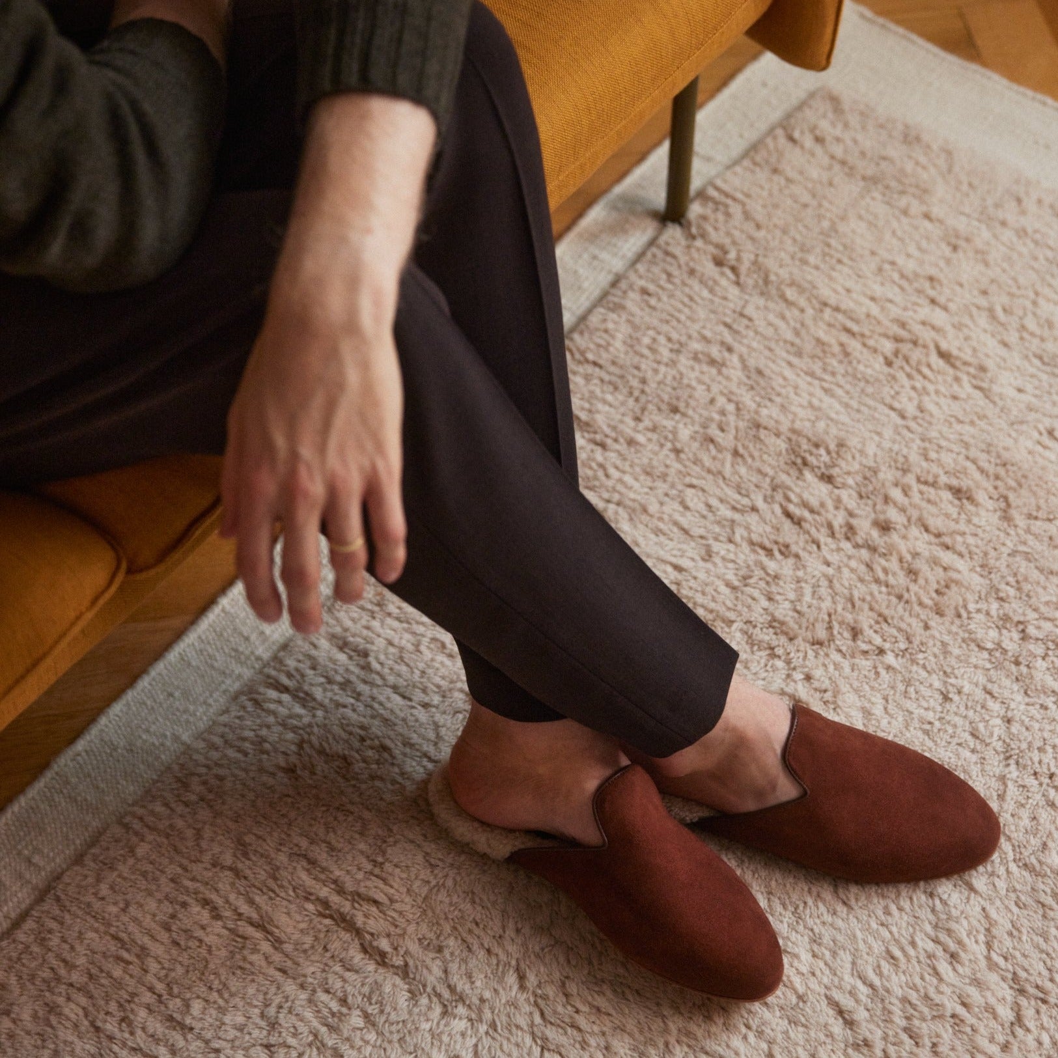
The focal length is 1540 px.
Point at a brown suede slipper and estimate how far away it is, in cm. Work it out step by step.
Pixel: (643, 888)
Edges: (437, 770), (780, 967)
Apparent span = √((780 − 437)² + (967 − 770)²) = 396 px
Real span ≈ 26.0 cm
Depth = focal length × real span ÷ apparent span = 1540 × 26.0 ÷ 396 = 101.1 cm
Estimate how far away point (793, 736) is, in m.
1.042
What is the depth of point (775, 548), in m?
1.237
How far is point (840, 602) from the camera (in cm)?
120.1
